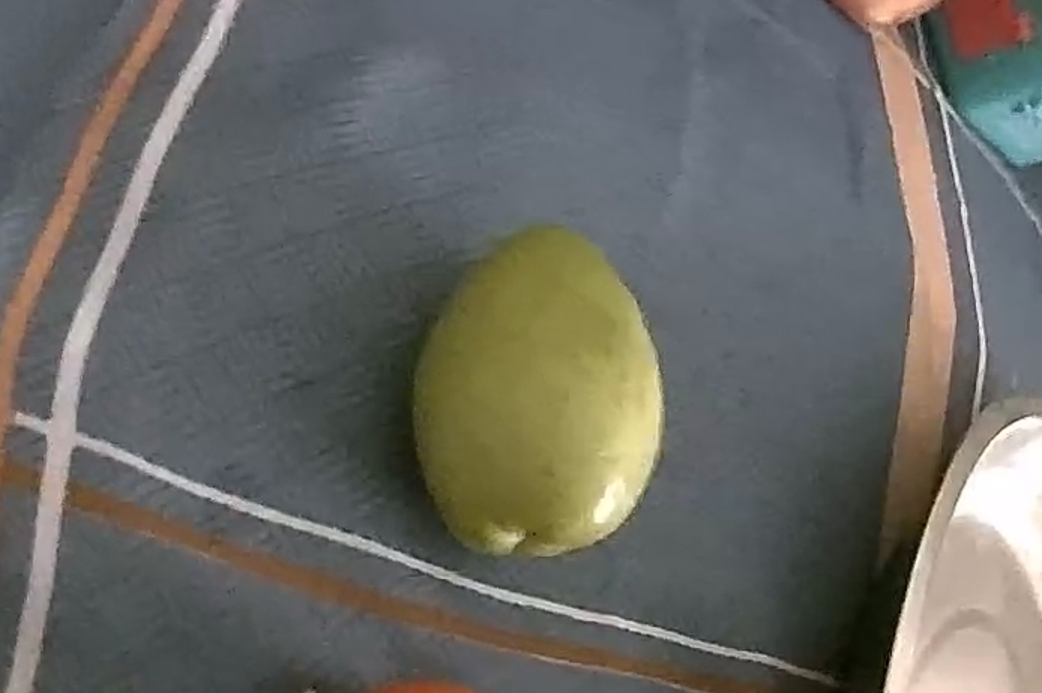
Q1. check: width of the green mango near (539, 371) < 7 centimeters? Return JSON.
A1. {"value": true}

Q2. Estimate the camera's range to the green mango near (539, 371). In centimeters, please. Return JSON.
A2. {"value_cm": 12.4}

